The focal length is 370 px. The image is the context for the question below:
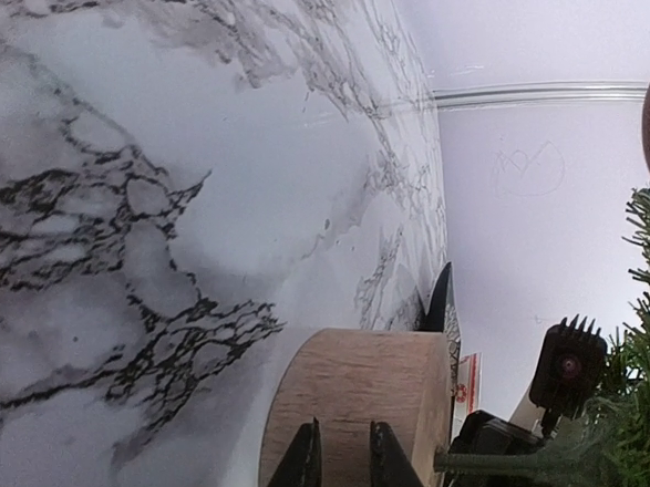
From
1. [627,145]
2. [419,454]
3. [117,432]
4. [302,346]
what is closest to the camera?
[117,432]

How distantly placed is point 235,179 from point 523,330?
70.2 cm

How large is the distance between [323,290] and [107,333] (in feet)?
0.339

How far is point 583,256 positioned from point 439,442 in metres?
0.654

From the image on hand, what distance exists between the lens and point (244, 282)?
0.108 meters

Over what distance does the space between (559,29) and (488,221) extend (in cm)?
38.7

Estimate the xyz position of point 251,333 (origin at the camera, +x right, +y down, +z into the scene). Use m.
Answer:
(-0.022, 0.027, 0.109)

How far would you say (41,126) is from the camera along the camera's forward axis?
0.169ft

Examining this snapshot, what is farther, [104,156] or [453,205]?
[453,205]

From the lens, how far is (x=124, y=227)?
0.070 m

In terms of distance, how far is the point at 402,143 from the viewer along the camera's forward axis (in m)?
0.321

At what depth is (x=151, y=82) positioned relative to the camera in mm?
75

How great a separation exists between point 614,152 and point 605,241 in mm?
184

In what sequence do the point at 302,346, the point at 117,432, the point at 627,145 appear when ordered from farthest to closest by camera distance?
the point at 627,145
the point at 302,346
the point at 117,432

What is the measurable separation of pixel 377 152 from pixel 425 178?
0.210 metres

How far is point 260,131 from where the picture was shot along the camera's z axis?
0.390 ft

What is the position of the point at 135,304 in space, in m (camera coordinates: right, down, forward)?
(-0.040, 0.013, 0.072)

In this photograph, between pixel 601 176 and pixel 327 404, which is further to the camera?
pixel 601 176

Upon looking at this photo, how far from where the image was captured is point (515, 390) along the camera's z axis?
639 mm

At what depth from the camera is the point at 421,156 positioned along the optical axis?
422mm

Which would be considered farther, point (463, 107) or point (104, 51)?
point (463, 107)

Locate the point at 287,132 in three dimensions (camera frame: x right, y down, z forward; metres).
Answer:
(-0.014, -0.041, 0.134)

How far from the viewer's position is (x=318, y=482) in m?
0.082
